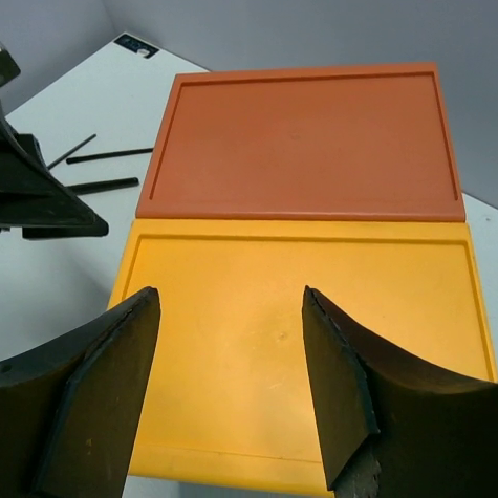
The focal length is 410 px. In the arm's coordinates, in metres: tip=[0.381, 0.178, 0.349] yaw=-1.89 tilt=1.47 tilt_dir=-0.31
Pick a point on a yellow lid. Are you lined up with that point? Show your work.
Yellow lid: at (228, 419)
Spot straight below the gripper: (254, 376)
Error right in the picture ≈ -0.015 m
Error up in the picture ≈ -0.022 m
Picture right, in the arm's axes = (cos(yaw), sin(yaw)) = (cos(-1.89), sin(-1.89)) = (-0.314, -0.949)
Picture up, in the arm's axes = (-sin(yaw), cos(yaw)) = (0.949, -0.314)
Move = error right × picture right + error up × picture up = -0.015 × (-0.314, -0.949) + (-0.022) × (0.949, -0.314) = (-0.016, 0.021) m
Target = tip + move = (0.381, 0.178) + (-0.016, 0.021) = (0.365, 0.199) m
Distance to move = √((-0.016)² + 0.021²) = 0.026 m
Lined up (within 0.02 m)? 0.026 ≥ 0.02, so no
